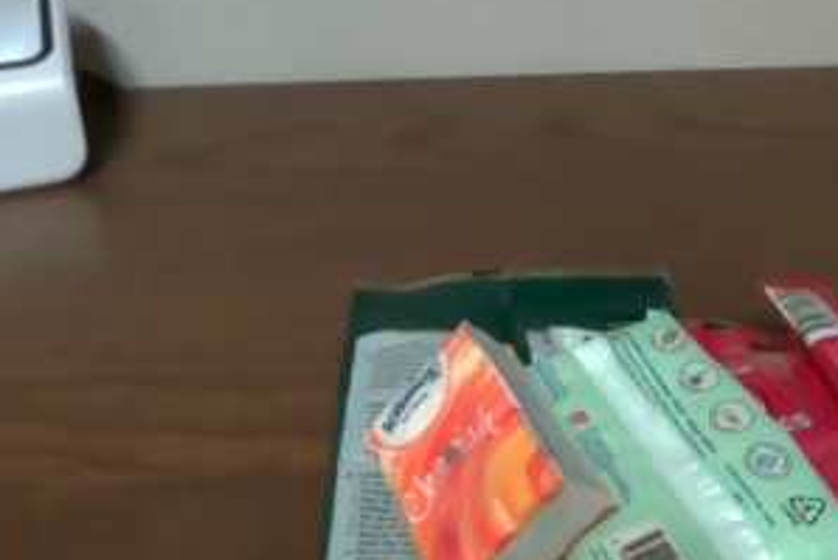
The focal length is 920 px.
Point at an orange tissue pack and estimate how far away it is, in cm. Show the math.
Location: (485, 468)
Edges: (407, 521), (556, 421)
Span in pixels = √((556 − 407)² + (521 − 421)²) = 179 px
Real span ≈ 5.3 cm
Distance from the camera = focal length × real span ÷ span in pixels = 920 × 5.3 ÷ 179 = 27.2 cm
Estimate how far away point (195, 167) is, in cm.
51.4
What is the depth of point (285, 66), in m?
0.608
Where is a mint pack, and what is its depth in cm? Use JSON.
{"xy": [695, 485], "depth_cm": 26.0}
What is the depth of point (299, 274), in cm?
42.4
